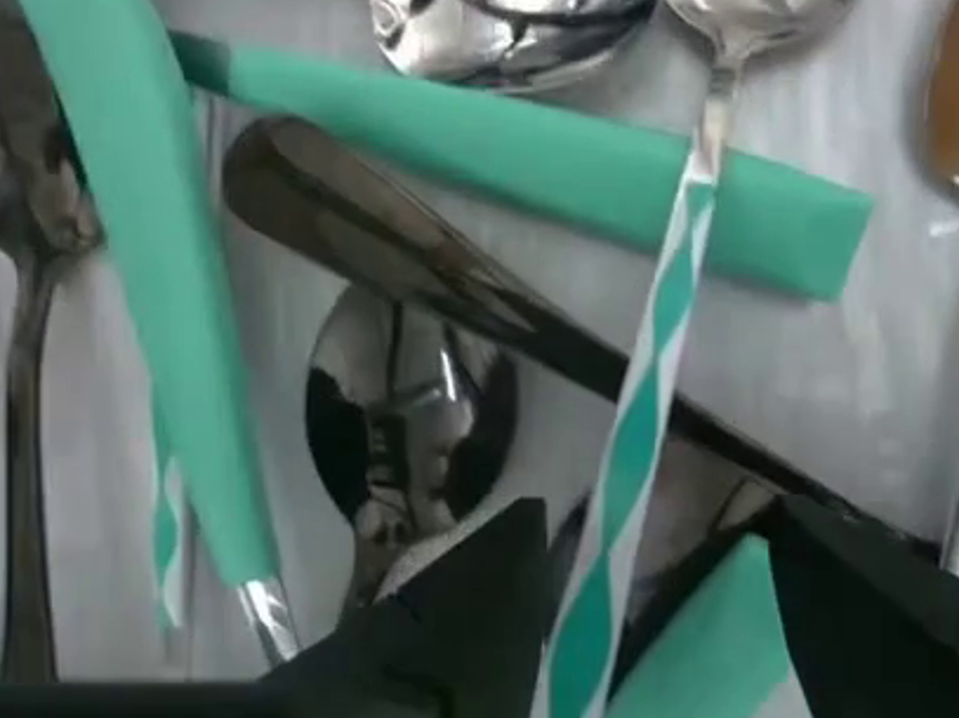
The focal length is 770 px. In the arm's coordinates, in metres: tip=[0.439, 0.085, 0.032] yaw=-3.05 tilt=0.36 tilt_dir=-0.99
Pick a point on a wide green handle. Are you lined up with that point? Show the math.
Wide green handle: pixel (686, 676)
Going straight down, the gripper lands at: (655, 524)
Offset right in the image ≈ 0.004 m
Offset up in the image ≈ -0.030 m
Image right, in the arm's axes = (cos(yaw), sin(yaw)) = (cos(-3.05), sin(-3.05)) = (-0.996, -0.091)
Image up, in the arm's axes = (-sin(yaw), cos(yaw)) = (0.091, -0.996)
Move = offset right * image right + offset up * image up = 0.004 * (-0.996, -0.091) + (-0.030) * (0.091, -0.996) = (-0.007, 0.030) m
New position = tip + move = (0.439, 0.085) + (-0.007, 0.030) = (0.432, 0.115) m
Length of the move = sqrt((-0.007)^2 + 0.030^2) = 0.031 m
Lined up (within 0.02 m)? 0.031 >= 0.02, so no
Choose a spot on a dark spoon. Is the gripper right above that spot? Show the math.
Dark spoon: pixel (460, 246)
Going straight down, the gripper lands at: (655, 524)
Offset right in the image ≈ -0.033 m
Offset up in the image ≈ 0.042 m
Image right, in the arm's axes = (cos(yaw), sin(yaw)) = (cos(-3.05), sin(-3.05)) = (-0.996, -0.091)
Image up, in the arm's axes = (-sin(yaw), cos(yaw)) = (0.091, -0.996)
Move = offset right * image right + offset up * image up = -0.033 * (-0.996, -0.091) + 0.042 * (0.091, -0.996) = (0.037, -0.039) m
New position = tip + move = (0.439, 0.085) + (0.037, -0.039) = (0.476, 0.046) m
Length of the move = sqrt(0.037^2 + (-0.039)^2) = 0.054 m
Lined up (within 0.02 m)? 0.054 >= 0.02, so no
